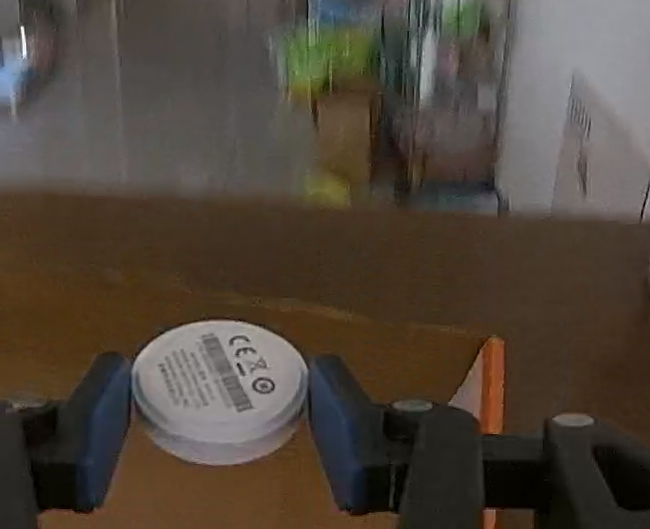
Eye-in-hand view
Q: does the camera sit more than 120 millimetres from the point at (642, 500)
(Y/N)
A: N
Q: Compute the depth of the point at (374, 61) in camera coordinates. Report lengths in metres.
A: It's 2.539 metres away.
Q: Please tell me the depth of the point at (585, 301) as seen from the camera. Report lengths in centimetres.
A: The camera is 47.3 centimetres from the point at (585, 301).
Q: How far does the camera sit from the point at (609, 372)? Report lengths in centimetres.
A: Roughly 41.6 centimetres.
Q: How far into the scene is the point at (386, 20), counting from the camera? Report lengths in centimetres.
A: Somewhere near 248.7 centimetres.
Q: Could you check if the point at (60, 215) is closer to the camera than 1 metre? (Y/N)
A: Y
